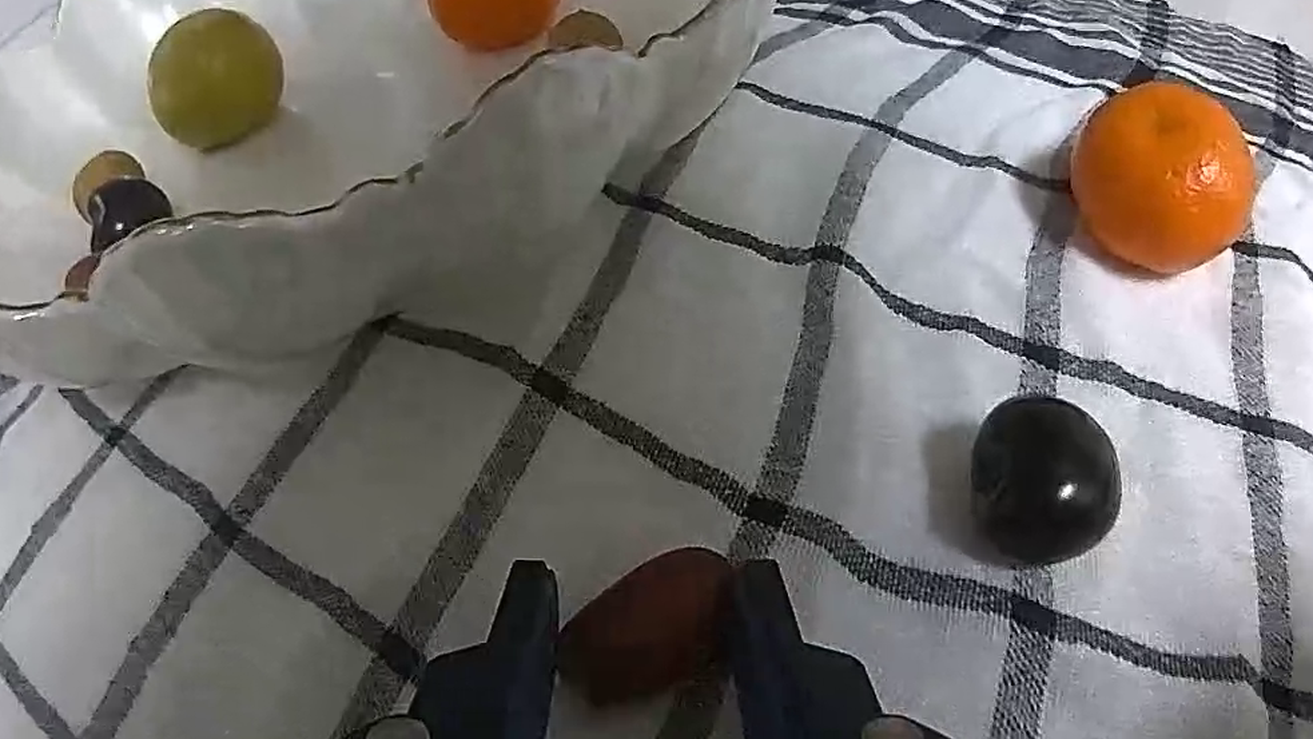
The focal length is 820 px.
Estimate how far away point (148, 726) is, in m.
0.127
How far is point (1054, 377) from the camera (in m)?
0.153
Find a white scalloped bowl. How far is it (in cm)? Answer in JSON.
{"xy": [597, 83], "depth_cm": 12.7}
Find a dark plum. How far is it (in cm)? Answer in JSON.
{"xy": [1042, 481], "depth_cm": 11.7}
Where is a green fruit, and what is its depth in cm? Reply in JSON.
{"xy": [214, 76], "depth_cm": 22.5}
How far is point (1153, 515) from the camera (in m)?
0.129
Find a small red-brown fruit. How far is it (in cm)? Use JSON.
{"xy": [644, 623], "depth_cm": 12.0}
